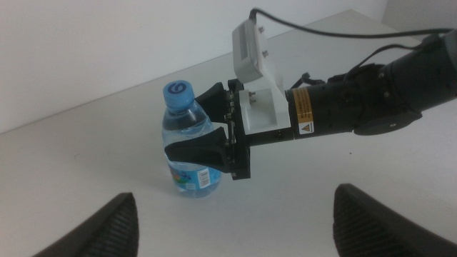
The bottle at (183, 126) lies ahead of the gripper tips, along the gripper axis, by twenty-two centimetres.
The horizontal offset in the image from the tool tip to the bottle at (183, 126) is five centimetres to the left.
